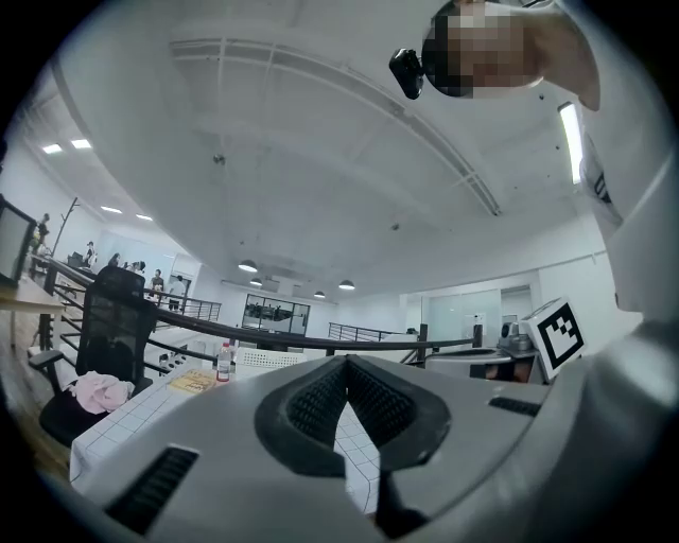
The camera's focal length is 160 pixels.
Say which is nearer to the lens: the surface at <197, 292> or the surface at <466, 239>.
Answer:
The surface at <466, 239>.
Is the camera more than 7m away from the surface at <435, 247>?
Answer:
No.
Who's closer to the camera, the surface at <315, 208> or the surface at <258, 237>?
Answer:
The surface at <315, 208>.
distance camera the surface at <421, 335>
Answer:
Approximately 3.43m.
